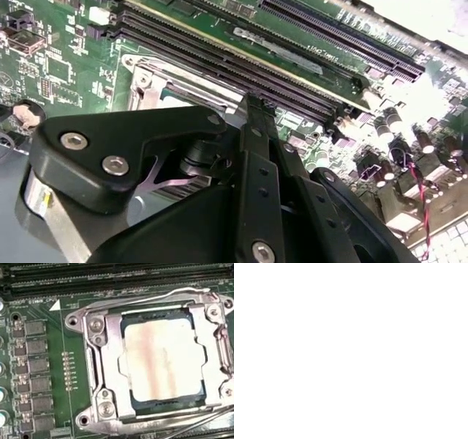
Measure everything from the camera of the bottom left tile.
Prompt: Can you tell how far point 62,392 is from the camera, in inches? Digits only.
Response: 7.4

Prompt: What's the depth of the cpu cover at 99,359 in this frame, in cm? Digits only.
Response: 18.7

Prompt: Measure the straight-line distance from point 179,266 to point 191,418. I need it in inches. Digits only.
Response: 3.5

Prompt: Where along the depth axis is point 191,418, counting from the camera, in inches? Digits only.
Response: 7.6

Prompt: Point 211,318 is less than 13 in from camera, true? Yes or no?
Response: Yes.

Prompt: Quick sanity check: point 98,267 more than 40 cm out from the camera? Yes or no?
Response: No.

